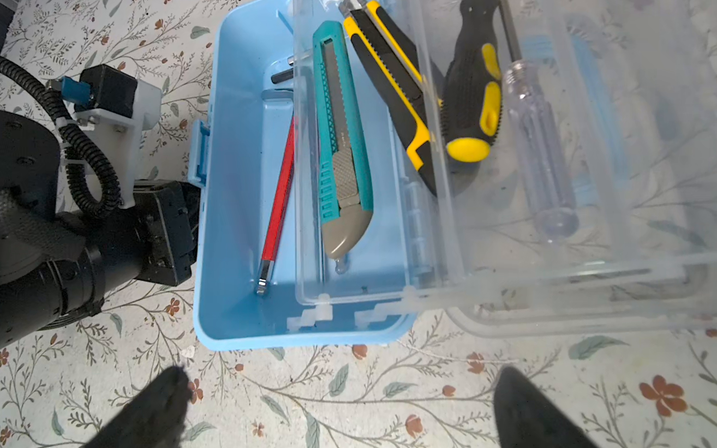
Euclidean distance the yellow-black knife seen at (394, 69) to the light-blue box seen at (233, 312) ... 7.9 inches
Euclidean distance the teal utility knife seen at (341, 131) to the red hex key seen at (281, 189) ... 4.7 inches
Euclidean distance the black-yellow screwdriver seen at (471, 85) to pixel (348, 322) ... 5.4 inches
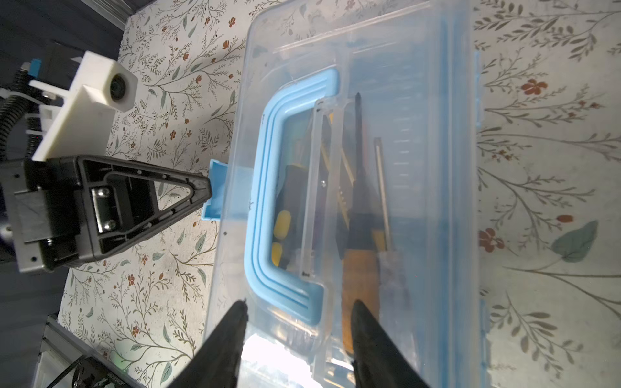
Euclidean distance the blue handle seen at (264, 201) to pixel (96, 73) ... 6.0 inches
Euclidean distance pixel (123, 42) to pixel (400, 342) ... 31.6 inches
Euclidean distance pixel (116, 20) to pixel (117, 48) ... 2.5 inches
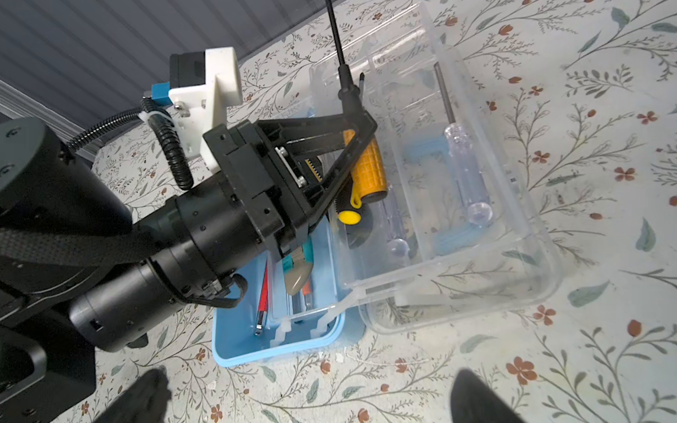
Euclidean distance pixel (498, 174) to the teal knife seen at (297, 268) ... 7.2 inches
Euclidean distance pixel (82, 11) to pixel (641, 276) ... 35.1 inches
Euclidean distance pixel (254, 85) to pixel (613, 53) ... 20.4 inches
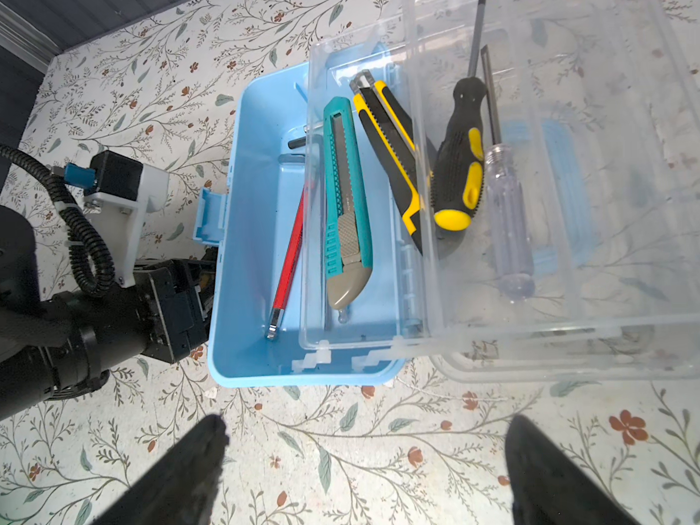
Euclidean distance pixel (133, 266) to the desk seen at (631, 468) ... 14.2 inches
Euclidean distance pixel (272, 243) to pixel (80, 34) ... 27.4 inches
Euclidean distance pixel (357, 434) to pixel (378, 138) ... 8.6 inches
